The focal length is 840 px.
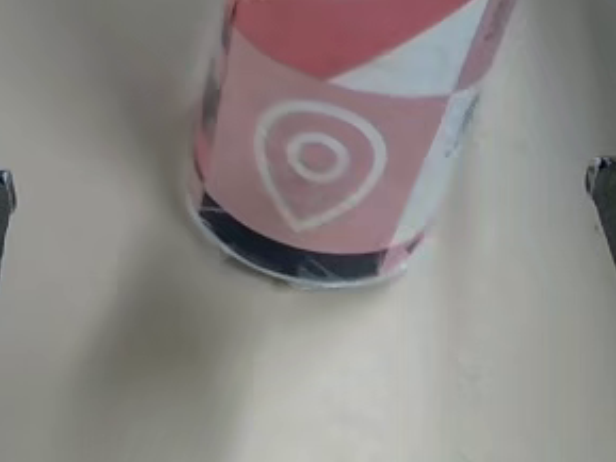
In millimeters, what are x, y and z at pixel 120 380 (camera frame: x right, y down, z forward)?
(-37, 29, 167)

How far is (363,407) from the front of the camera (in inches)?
6.96

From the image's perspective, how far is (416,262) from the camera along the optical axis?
0.676 ft

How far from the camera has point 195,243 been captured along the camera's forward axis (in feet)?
0.636

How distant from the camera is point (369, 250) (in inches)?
7.26

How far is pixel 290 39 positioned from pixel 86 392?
0.078 metres

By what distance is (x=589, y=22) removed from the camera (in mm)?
317

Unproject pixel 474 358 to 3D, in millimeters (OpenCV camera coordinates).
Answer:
(36, 27, 192)

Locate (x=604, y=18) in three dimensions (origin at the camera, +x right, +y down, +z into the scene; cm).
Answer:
(11.4, -8.3, 32.2)

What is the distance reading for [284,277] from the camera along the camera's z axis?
189 mm

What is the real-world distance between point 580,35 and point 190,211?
0.595 feet

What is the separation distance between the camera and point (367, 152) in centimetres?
16.3

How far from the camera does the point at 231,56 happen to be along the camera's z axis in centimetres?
16.1

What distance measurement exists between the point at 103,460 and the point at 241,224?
56mm

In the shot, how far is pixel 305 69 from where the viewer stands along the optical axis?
15.2 centimetres

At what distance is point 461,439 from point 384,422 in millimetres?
16

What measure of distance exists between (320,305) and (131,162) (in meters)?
0.059

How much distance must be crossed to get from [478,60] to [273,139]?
4.2 centimetres
